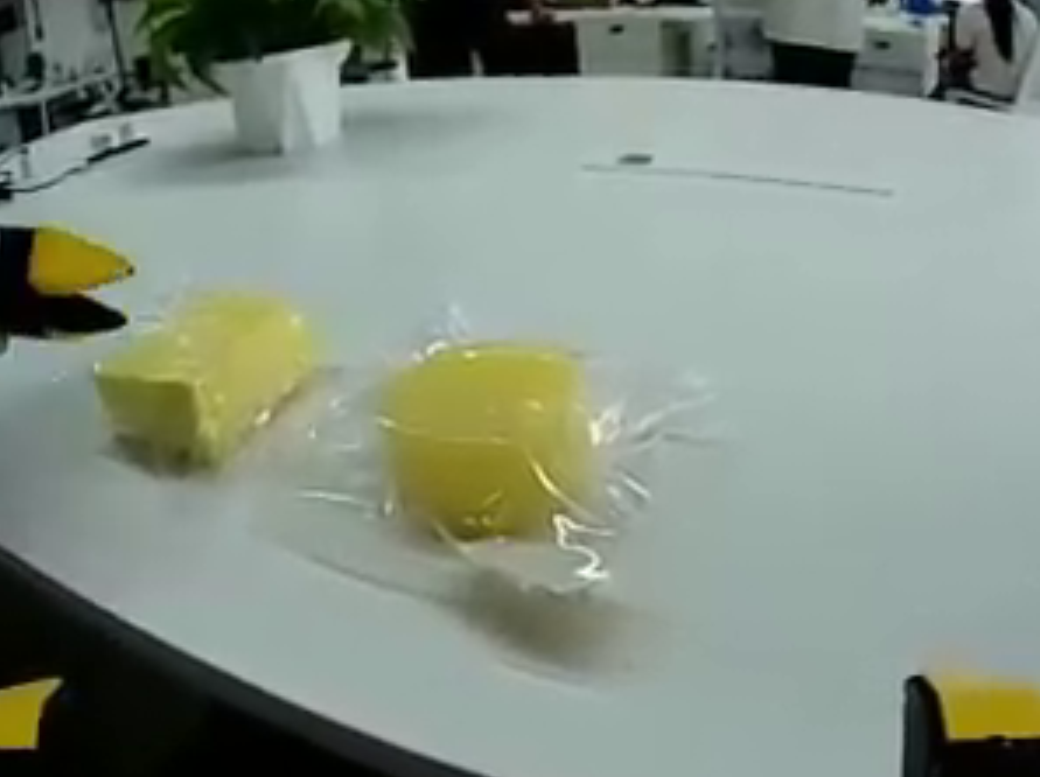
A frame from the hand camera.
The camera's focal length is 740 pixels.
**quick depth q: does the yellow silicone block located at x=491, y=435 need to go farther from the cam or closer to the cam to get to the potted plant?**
Farther.

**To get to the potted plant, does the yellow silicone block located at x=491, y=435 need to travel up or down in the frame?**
Up.

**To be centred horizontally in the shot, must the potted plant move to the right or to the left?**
Right.

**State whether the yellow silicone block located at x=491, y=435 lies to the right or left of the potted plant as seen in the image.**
Right.

